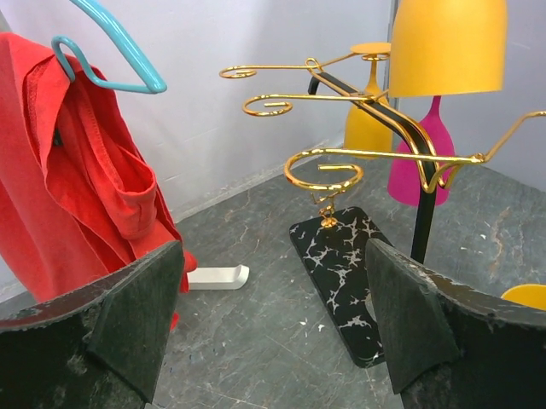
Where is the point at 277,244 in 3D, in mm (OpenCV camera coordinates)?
(-1, 72, 583)

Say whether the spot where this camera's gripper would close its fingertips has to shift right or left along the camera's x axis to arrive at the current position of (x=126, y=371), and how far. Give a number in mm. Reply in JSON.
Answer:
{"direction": "left", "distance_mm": 40}

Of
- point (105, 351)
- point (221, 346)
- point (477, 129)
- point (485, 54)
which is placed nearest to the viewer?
point (105, 351)

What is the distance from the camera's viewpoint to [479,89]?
227 millimetres

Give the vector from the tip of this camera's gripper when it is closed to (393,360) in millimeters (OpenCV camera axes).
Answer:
(42, 35, -36)

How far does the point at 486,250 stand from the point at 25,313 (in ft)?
1.94

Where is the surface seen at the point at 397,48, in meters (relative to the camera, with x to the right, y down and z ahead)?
(0.090, -0.119, 0.252)

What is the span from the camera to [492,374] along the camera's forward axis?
0.06 meters

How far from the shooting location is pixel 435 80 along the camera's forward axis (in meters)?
0.23

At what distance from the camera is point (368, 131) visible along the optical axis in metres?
0.54

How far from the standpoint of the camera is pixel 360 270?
49.5 centimetres

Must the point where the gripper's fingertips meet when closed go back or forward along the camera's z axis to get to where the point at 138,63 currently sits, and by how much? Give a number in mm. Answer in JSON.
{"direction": "forward", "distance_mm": 46}

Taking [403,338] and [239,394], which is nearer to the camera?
[403,338]

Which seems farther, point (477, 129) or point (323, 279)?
point (477, 129)

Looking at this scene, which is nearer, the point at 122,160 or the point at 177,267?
the point at 177,267

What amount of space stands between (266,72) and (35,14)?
0.35m

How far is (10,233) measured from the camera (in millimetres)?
366

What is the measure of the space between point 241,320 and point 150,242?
0.695 ft

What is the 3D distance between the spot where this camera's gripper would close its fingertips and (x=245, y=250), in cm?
44.0

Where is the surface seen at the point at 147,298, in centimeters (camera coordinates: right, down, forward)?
(-4.2, 3.1, 10.7)

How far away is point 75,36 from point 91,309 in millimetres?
496

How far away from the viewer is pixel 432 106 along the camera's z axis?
0.40m

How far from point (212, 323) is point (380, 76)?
2.274 feet

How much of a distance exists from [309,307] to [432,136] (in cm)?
28.3

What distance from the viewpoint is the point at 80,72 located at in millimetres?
229

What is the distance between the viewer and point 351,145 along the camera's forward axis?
22.29 inches

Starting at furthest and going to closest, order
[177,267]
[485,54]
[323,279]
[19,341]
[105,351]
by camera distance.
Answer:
[323,279], [485,54], [177,267], [105,351], [19,341]
